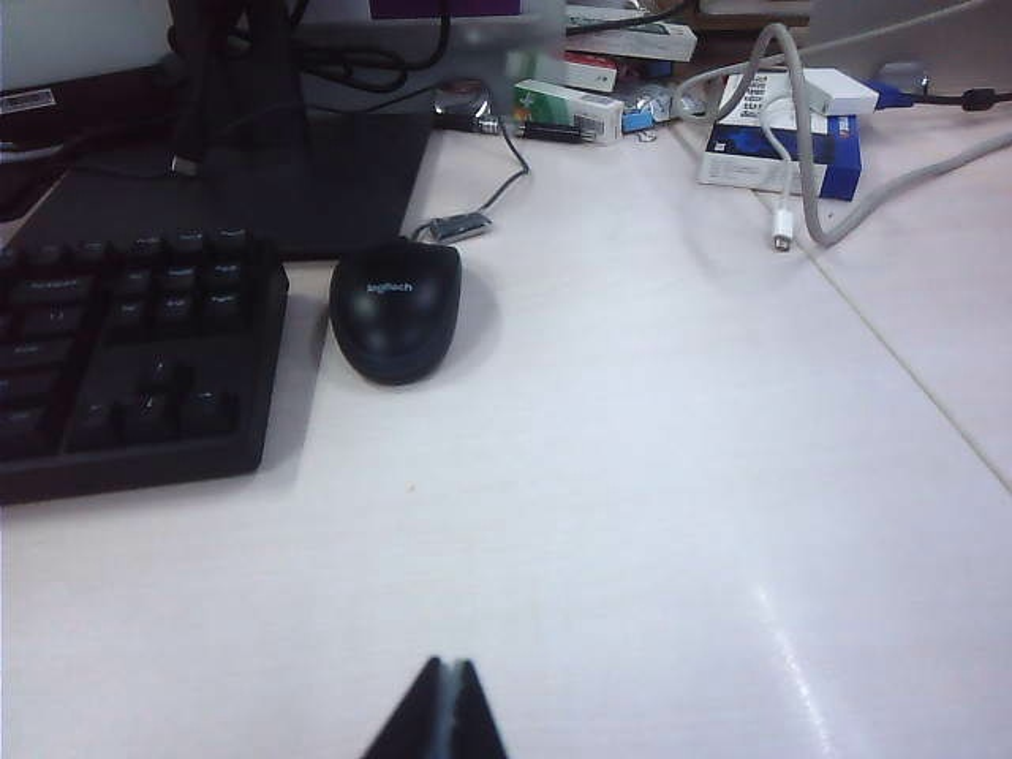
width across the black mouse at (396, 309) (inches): 2.3
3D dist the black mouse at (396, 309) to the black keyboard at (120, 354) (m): 0.114
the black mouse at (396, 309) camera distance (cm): 31.7
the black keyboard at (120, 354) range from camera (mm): 298
